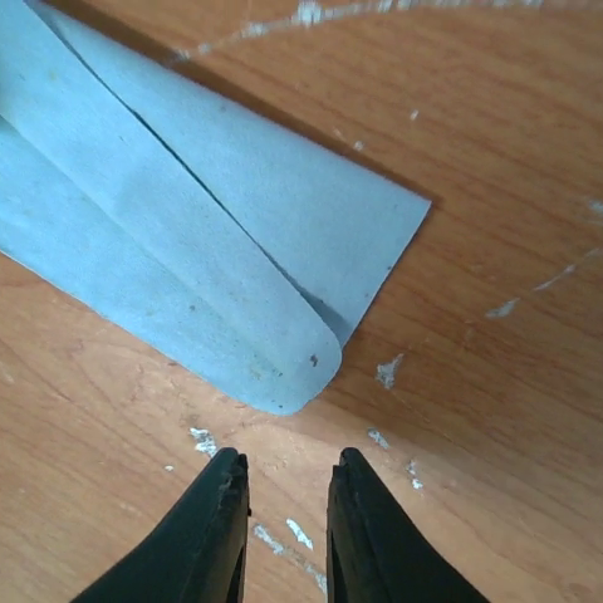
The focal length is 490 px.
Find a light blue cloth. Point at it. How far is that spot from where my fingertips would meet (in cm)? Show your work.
Where the fingertips would meet: pixel (289, 466), depth ≈ 9.6 cm
Light blue cloth: pixel (209, 229), depth ≈ 12.4 cm
Ahead = object depth − fingertip depth = 12.4 − 9.6 = 2.8 cm
Right of the fingertips ≈ -2.0 cm
Down from the fingertips ≈ -5.0 cm
Total distance = √(ahead² + right² + down²) = √(2.8² + (-2.0)² + (-5.0)²) = 6.1 cm
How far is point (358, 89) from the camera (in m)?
0.111
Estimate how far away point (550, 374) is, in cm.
11.1
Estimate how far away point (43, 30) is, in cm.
11.9
